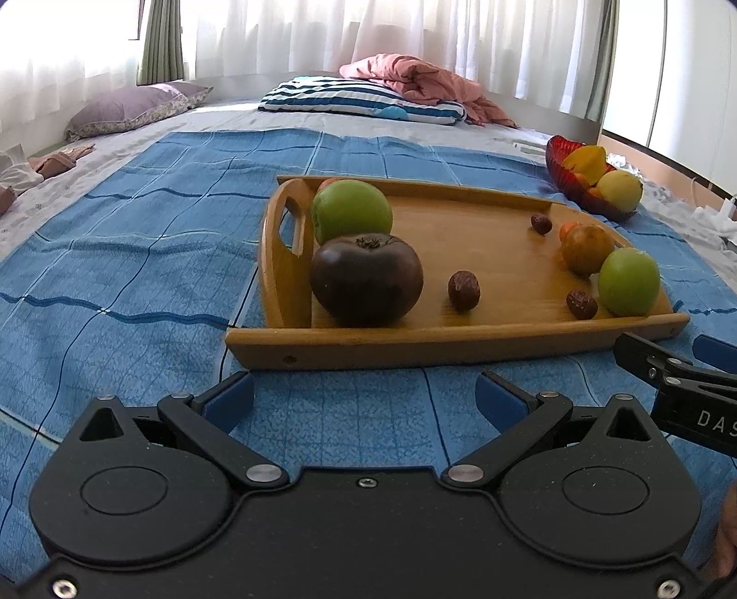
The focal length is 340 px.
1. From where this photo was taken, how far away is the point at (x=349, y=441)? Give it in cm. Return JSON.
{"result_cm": 14.4}
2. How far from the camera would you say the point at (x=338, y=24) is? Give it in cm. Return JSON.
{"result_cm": 125.7}
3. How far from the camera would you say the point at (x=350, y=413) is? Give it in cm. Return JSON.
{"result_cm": 15.6}
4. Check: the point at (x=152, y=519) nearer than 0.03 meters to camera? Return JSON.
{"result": false}
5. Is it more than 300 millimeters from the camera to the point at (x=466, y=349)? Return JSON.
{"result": false}
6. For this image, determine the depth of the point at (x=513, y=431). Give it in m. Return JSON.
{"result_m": 0.073}
